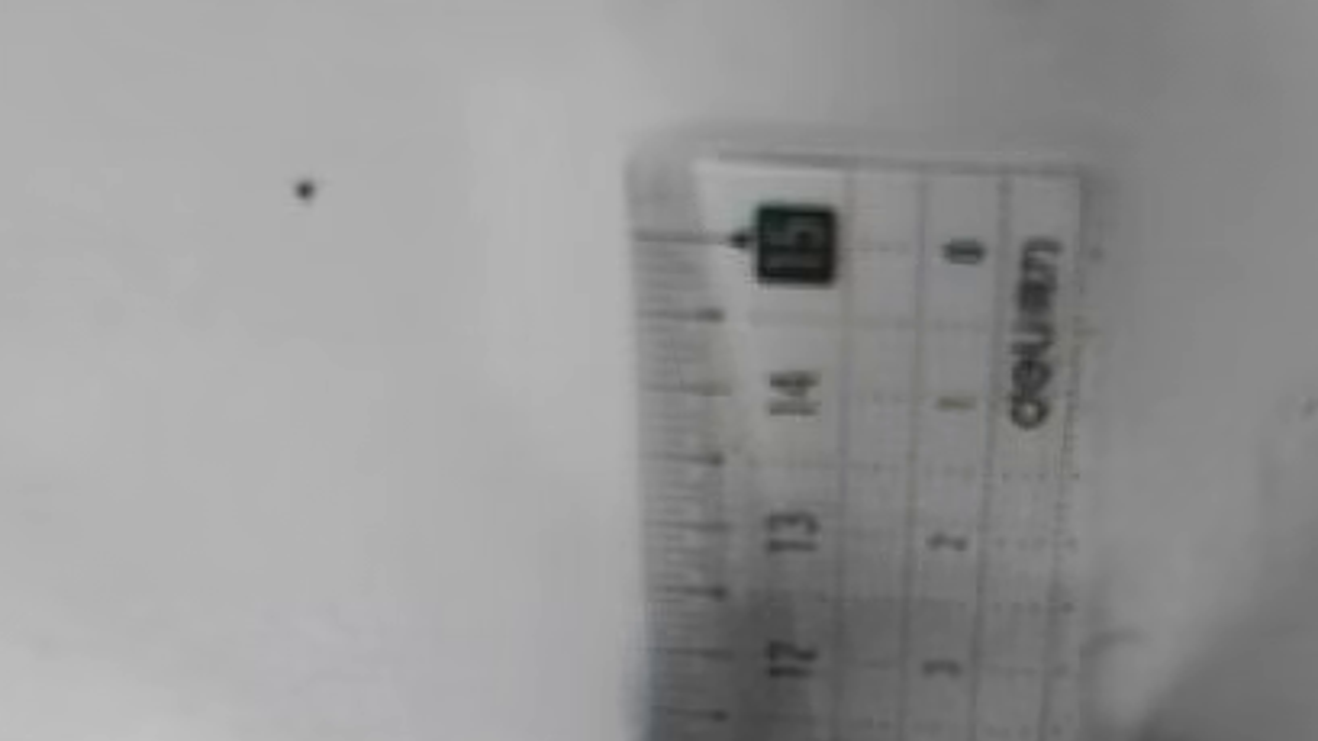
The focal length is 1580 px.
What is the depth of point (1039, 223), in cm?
9.6
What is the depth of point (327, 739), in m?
0.121
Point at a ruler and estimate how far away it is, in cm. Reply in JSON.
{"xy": [855, 323], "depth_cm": 10.0}
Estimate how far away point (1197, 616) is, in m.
0.110
